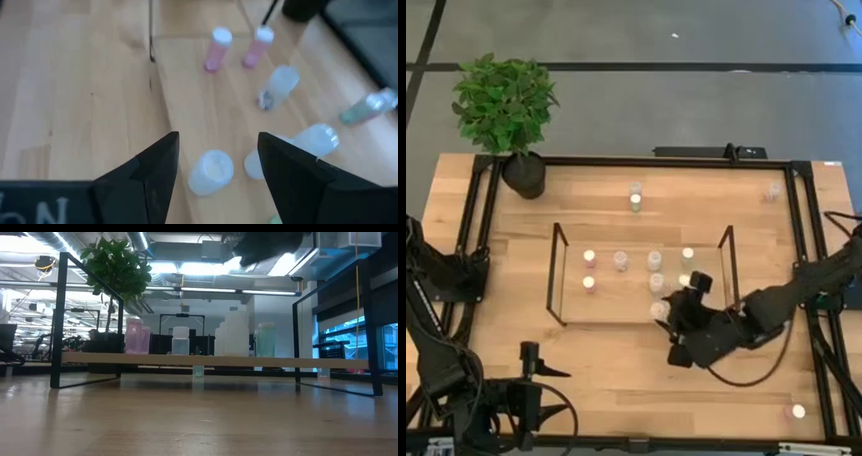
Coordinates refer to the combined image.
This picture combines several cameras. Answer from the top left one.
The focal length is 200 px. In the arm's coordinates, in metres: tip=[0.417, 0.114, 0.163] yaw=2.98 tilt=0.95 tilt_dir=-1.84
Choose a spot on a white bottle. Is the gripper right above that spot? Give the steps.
White bottle: at (210, 171)
Spot straight below the gripper: (190, 194)
Offset right in the image ≈ 0.011 m
Offset up in the image ≈ 0.009 m
Image right, in the arm's axes = (cos(yaw), sin(yaw)) = (cos(2.98), sin(2.98)) = (-0.987, 0.161)
Image up, in the arm's axes = (-sin(yaw), cos(yaw)) = (-0.161, -0.987)
Move = offset right × image right + offset up × image up = 0.011 × (-0.987, 0.161) + 0.009 × (-0.161, -0.987) = (-0.012, -0.007) m
New position = tip + move = (0.417, 0.114) + (-0.012, -0.007) = (0.405, 0.107) m
Length of the move = √((-0.012)² + (-0.007)²) = 0.014 m
Lined up (within 0.02 m)? 0.014 < 0.02, so yes
